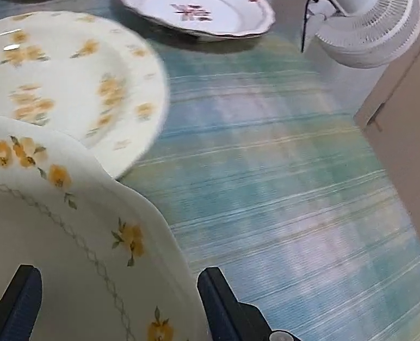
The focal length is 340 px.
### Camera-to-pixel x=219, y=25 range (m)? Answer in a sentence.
It's roughly 0.35 m from the lens.

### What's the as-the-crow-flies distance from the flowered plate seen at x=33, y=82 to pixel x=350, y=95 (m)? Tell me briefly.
roughly 1.30 m

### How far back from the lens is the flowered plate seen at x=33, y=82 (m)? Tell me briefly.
Around 0.23 m.

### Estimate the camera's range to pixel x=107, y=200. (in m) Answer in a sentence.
The depth is 0.11 m.

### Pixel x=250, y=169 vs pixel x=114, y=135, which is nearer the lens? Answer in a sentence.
That would be pixel x=114, y=135.

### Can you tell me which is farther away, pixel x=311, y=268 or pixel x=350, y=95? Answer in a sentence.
I think pixel x=350, y=95.

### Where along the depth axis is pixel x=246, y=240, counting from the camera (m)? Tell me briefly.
Close to 0.21 m.

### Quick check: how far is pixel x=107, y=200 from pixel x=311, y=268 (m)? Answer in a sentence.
It's about 0.16 m.

